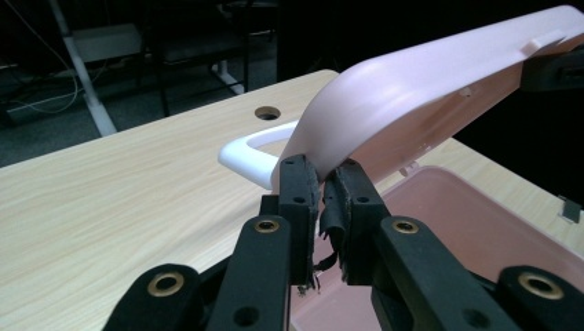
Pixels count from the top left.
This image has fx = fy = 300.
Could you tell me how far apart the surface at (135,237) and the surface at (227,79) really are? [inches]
Roughly 65 in.
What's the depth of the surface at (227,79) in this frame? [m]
The camera is 1.87 m from the surface at (227,79).
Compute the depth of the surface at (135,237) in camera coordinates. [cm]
I'd estimate 35 cm.
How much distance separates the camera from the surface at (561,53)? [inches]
The depth is 8 in.
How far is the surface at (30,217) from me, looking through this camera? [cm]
It's roughly 36 cm from the lens.
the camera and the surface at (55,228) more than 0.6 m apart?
no
